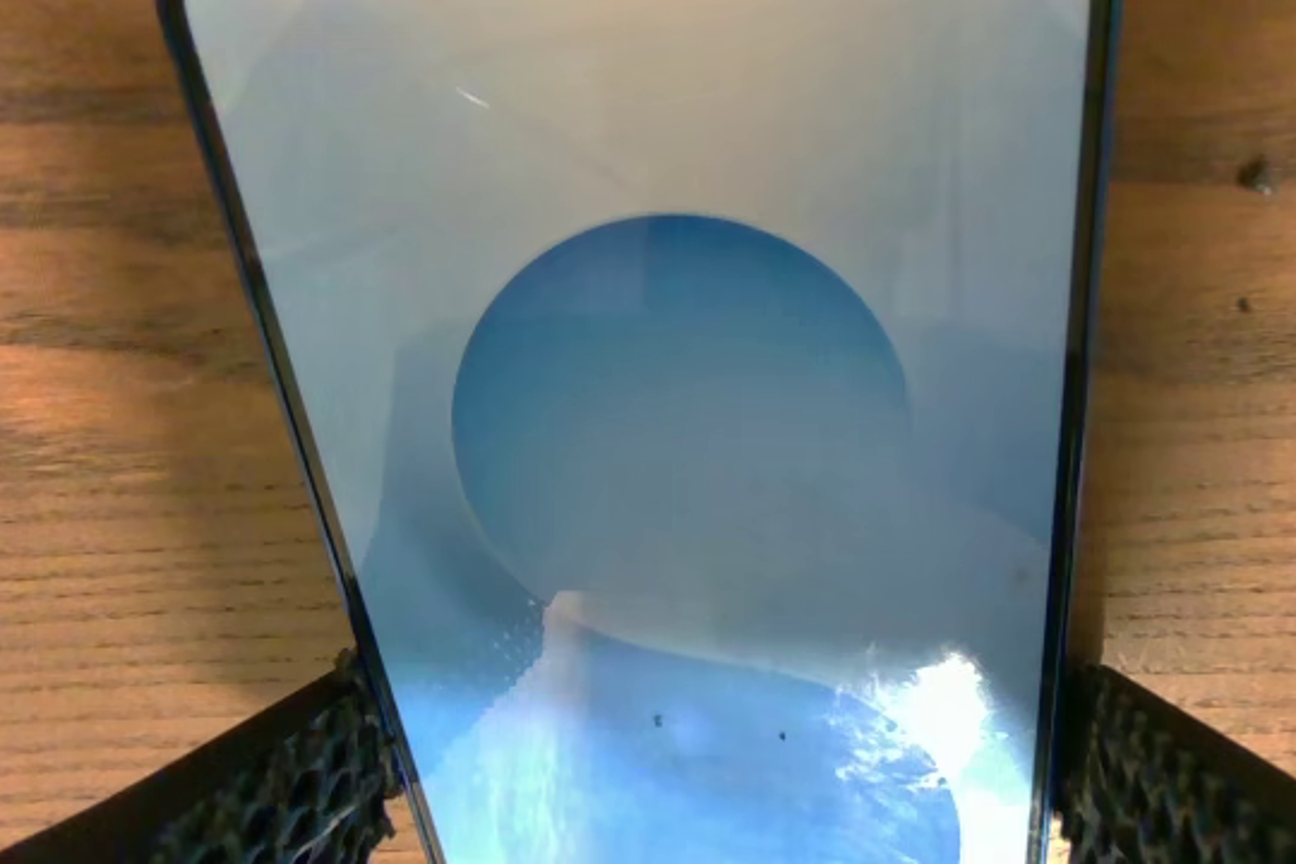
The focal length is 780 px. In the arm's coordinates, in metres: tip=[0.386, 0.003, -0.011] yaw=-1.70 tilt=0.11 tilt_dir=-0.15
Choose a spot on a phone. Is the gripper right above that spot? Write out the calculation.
Phone: pixel (668, 243)
Where the gripper would land: (723, 708)
Gap right in the picture ≈ -0.005 m
Gap up in the picture ≈ 0.056 m
Picture right, in the arm's axes = (cos(yaw), sin(yaw)) = (cos(-1.70), sin(-1.70)) = (-0.129, -0.992)
Picture up, in the arm's axes = (-sin(yaw), cos(yaw)) = (0.992, -0.129)
Move = gap right × picture right + gap up × picture up = -0.005 × (-0.129, -0.992) + 0.056 × (0.992, -0.129) = (0.056, -0.002) m
Target = tip + move = (0.386, 0.003) + (0.056, -0.002) = (0.442, 0.001) m
Distance to move = √(0.056² + (-0.002)²) = 0.056 m
Lined up (within 0.02 m)? 0.056 ≥ 0.02, so no
